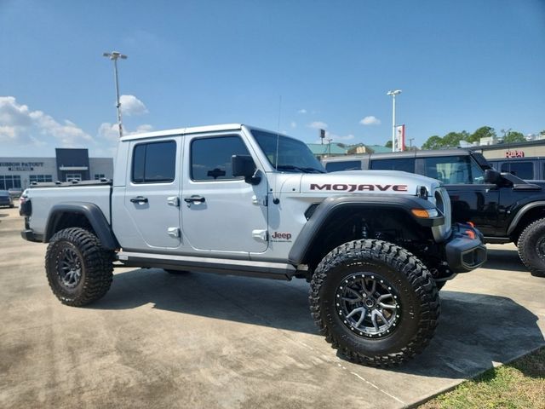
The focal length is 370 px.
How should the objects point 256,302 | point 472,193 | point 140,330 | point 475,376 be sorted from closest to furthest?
point 475,376 → point 140,330 → point 256,302 → point 472,193

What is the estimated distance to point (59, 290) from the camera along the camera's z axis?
14.7 feet

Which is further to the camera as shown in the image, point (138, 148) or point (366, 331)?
point (138, 148)

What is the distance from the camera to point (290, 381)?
2678mm

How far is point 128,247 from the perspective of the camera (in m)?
4.31

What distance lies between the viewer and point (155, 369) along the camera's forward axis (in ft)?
9.46

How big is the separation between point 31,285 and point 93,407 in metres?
3.83

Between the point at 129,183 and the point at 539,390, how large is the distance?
412 centimetres

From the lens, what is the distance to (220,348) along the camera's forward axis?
324 centimetres

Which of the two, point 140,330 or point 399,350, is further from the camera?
point 140,330

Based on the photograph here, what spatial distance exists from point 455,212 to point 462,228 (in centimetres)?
263

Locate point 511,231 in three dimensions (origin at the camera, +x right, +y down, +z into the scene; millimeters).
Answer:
(3709, 416, 5762)

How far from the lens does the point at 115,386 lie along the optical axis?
2.65m

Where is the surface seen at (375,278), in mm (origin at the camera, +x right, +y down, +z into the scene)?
(790, 567, 2855)

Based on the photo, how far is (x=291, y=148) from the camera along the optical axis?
402 centimetres

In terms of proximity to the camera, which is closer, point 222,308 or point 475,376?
point 475,376

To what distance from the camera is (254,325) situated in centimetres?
377

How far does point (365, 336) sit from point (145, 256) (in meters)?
2.55

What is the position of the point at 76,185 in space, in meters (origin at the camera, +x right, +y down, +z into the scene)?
(-2.50, -0.24, 4.72)

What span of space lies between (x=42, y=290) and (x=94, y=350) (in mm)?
2518

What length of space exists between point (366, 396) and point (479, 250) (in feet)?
5.26

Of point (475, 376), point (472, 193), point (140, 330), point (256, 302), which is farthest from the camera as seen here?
point (472, 193)

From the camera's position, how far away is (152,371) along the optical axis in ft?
9.37
